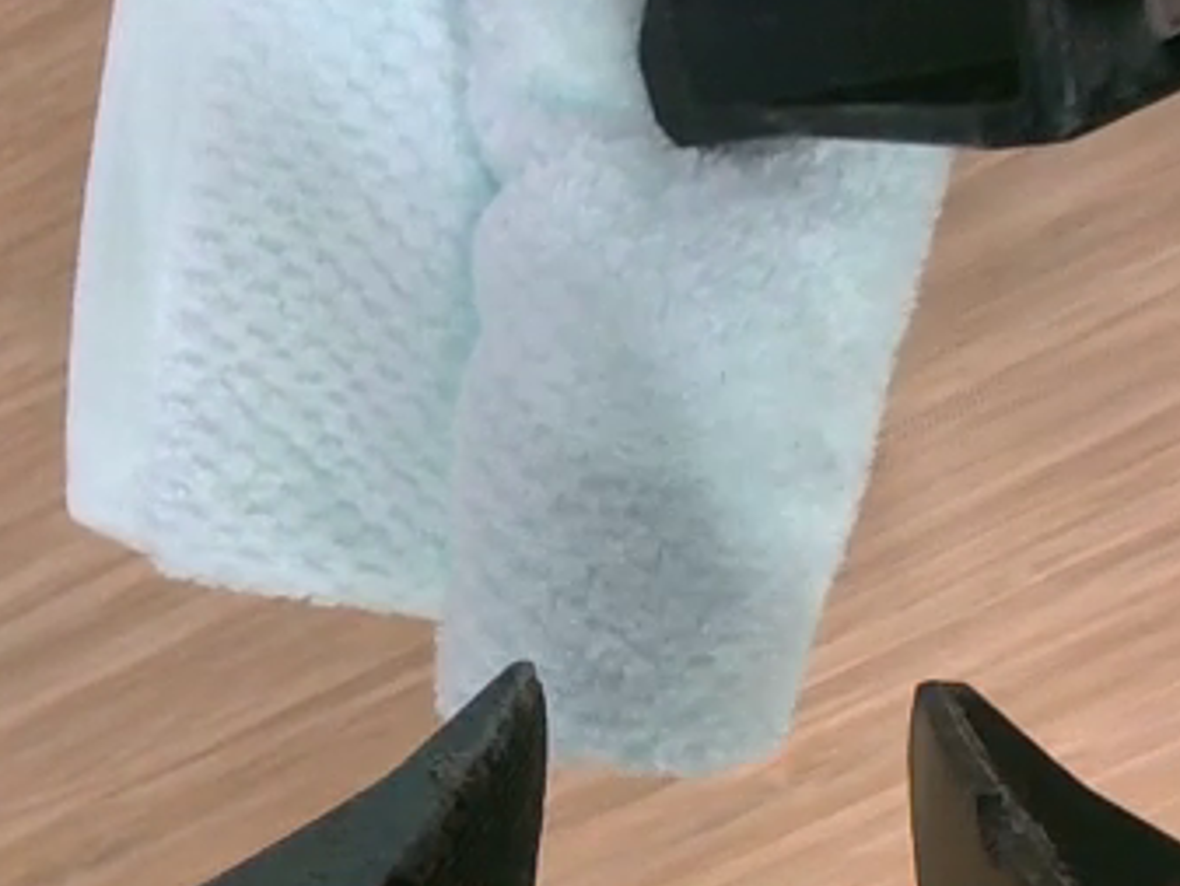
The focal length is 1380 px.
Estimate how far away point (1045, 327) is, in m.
0.204
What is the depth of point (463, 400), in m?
0.170
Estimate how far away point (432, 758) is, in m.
0.120
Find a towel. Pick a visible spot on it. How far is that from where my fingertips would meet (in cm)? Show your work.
Where the fingertips would meet: at (739, 715), depth ≈ 14.9 cm
Towel: at (467, 355), depth ≈ 18.4 cm
Forward = object depth − fingertip depth = 18.4 − 14.9 = 3.5 cm
Right of the fingertips ≈ -3.7 cm
Down from the fingertips ≈ -4.4 cm
Distance = √(forward² + right² + down²) = √(3.5² + (-3.7)² + (-4.4)²) = 6.7 cm
